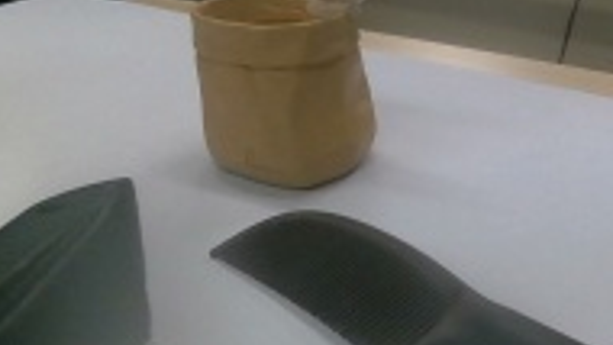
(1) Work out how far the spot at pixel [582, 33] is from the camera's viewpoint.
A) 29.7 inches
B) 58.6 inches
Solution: B
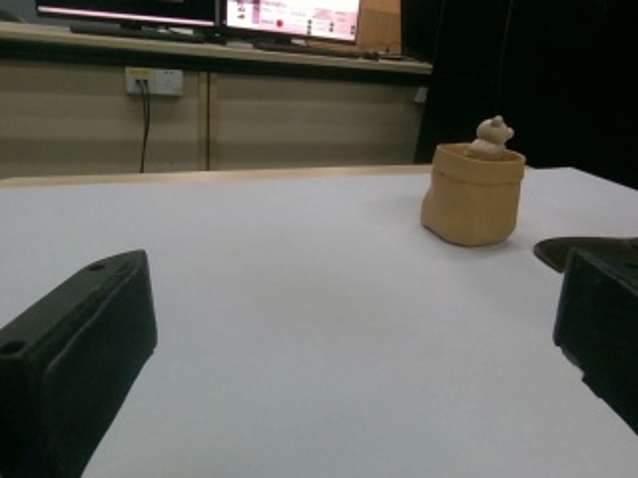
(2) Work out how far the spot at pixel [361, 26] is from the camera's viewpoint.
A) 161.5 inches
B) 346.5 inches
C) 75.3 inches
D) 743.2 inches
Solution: C
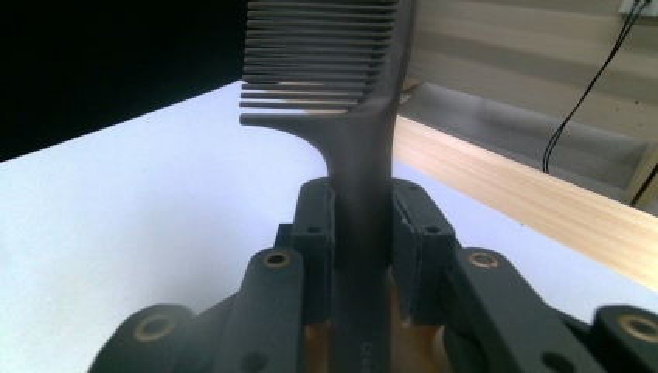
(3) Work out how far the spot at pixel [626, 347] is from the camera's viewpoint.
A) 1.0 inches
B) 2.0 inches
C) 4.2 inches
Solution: B
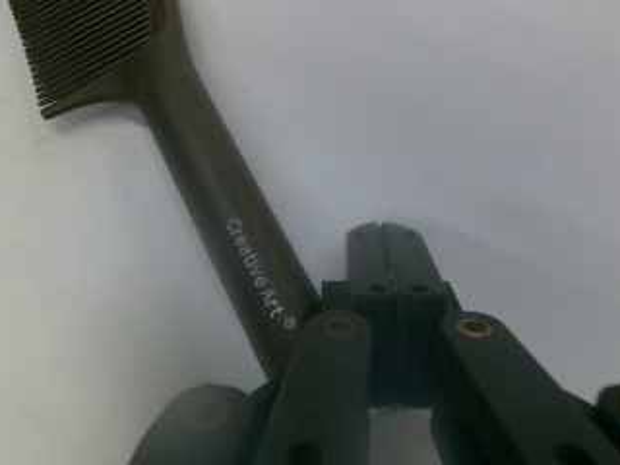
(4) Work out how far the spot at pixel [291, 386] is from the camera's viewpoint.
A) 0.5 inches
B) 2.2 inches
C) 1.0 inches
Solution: B
